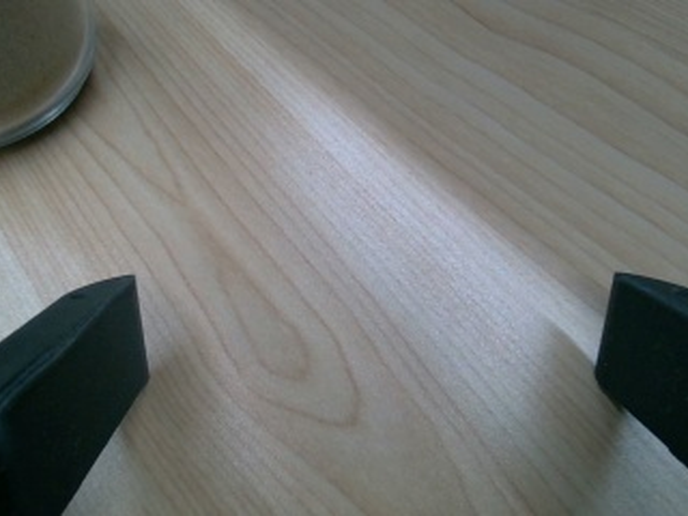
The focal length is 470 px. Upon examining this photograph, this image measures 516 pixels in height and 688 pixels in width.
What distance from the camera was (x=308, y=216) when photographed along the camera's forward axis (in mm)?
70

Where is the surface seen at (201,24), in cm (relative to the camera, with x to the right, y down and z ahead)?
(-2.7, -4.4, 8.7)

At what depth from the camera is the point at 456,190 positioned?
73 millimetres

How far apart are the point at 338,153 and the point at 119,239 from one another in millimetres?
36

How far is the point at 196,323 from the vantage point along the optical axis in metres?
0.06

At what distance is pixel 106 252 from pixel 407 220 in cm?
4.4

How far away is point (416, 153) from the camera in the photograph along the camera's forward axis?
0.08 metres

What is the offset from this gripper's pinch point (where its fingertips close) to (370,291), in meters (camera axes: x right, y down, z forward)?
(-0.001, -0.004, -0.048)

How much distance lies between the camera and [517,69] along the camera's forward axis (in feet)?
0.28

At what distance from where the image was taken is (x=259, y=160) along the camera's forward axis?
7.4 cm

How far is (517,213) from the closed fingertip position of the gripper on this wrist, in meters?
0.05

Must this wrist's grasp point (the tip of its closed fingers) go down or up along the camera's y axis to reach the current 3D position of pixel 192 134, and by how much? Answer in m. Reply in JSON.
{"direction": "up", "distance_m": 0.029}

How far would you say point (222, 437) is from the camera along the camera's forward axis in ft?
0.18

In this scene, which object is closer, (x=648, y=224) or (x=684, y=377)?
(x=684, y=377)

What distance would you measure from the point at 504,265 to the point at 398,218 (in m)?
0.02

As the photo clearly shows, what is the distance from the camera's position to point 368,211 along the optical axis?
7.1 centimetres

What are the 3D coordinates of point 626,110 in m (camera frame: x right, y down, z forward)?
(0.049, -0.026, 0.082)

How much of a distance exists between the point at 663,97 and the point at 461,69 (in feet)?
0.12

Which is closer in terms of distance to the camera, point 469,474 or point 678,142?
point 469,474

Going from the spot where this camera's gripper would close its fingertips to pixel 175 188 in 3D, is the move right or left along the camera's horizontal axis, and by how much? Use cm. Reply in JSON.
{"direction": "left", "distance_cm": 3.0}

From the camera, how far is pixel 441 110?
0.08m

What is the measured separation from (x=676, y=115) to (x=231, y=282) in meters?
0.08

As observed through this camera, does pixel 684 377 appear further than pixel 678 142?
No

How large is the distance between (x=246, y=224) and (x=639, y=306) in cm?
5.0

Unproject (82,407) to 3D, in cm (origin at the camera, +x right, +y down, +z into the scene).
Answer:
(-2.4, 1.4, 4.2)
